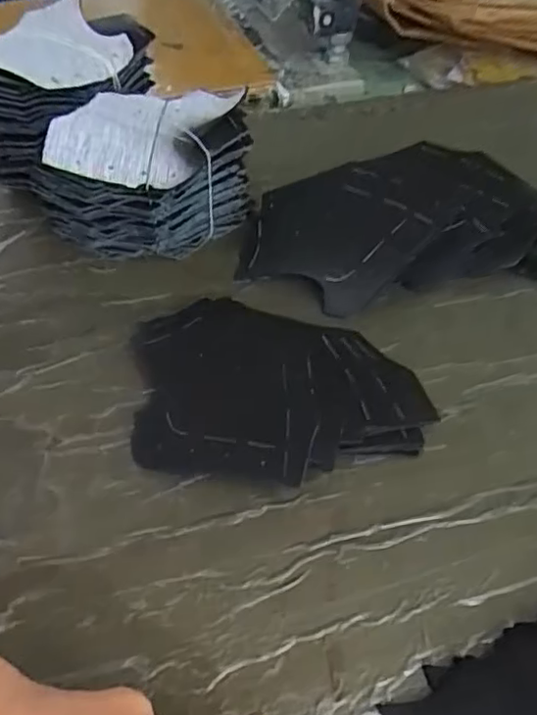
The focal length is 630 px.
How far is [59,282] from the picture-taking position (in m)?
0.461

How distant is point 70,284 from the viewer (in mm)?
460

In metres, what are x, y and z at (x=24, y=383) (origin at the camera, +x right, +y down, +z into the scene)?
(-0.154, 0.017, 0.397)

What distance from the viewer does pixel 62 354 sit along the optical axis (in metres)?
0.417

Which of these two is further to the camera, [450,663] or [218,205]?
[218,205]

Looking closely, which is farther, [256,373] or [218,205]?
[218,205]

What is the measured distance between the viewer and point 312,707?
0.281 metres

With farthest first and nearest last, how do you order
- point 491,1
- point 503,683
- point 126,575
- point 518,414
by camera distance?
1. point 491,1
2. point 518,414
3. point 126,575
4. point 503,683

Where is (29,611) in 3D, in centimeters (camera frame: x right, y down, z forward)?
(-11.6, 12.4, 30.2)

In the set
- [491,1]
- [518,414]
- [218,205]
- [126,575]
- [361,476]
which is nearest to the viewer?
[126,575]

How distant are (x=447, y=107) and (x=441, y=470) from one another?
43.2cm

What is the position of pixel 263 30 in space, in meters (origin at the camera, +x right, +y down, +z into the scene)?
(-0.007, -0.407, 0.796)

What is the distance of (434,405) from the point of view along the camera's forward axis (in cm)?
40.3

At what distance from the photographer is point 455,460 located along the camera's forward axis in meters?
0.377

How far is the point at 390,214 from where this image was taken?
1.506ft

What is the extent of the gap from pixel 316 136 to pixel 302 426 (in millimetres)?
383

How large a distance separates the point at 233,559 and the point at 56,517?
0.099 meters

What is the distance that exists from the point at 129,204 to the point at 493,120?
1.400 ft

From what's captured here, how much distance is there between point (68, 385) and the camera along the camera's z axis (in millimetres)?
398

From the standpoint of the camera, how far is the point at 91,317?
44.0 centimetres

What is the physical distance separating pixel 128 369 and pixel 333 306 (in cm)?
15.3

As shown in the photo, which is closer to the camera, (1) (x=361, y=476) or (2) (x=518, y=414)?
(1) (x=361, y=476)

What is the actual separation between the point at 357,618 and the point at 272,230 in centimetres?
28.9
